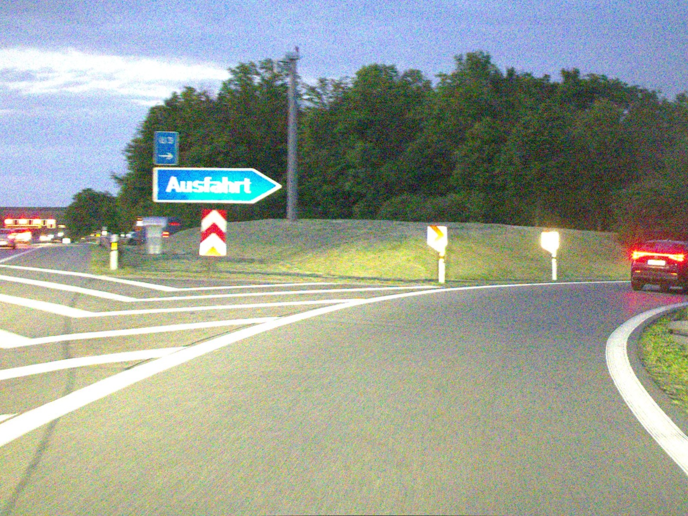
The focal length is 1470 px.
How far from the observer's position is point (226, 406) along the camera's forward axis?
11.8 meters

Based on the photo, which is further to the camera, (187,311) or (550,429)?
(187,311)

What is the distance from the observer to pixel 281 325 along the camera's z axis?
20898 mm

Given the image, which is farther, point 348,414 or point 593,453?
point 348,414

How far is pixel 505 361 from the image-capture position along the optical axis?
17.2 m

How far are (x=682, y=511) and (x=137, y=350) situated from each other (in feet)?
29.4

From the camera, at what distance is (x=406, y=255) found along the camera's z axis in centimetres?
4506

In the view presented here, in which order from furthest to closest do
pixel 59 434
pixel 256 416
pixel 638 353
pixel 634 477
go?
pixel 638 353 > pixel 256 416 > pixel 59 434 > pixel 634 477

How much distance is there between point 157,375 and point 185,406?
200 centimetres

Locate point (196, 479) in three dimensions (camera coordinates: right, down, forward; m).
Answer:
(-0.86, 1.28, 8.57)

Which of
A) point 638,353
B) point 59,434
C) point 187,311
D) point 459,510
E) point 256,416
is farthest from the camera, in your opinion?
point 187,311

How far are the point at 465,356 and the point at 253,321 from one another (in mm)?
4821

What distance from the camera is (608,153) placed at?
7354cm

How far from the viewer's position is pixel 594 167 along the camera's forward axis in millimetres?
72477

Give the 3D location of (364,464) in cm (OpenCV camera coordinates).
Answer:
(13, 131, 943)

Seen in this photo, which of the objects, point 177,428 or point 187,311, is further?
point 187,311

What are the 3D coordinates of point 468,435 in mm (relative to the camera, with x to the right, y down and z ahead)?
(919, 1308, 10917)

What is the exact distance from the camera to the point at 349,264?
4407 centimetres

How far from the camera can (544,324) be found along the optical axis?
82.1 ft

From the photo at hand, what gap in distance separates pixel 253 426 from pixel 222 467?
1.68 meters

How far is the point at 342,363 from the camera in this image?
15978 mm

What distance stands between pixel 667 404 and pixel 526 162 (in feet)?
201

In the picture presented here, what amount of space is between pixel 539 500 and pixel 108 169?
107ft
